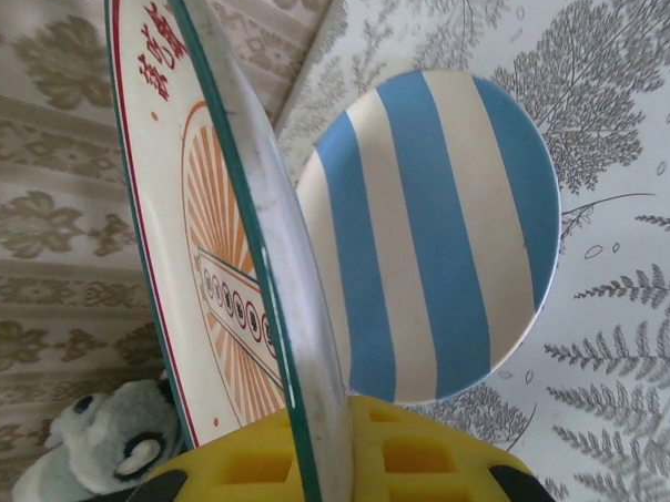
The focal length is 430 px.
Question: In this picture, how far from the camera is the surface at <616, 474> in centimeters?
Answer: 18.5 cm

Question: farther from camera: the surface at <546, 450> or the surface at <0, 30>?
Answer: the surface at <0, 30>

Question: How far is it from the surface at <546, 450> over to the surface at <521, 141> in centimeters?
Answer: 15.1 cm

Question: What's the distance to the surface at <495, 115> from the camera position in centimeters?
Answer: 22.7 cm

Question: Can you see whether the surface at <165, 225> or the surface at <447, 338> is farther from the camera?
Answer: the surface at <447, 338>

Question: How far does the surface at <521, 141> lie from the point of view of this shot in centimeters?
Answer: 21.6 cm

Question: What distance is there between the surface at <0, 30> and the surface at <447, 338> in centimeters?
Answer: 34.6 cm

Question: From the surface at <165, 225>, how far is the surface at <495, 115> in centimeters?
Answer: 17.4 cm

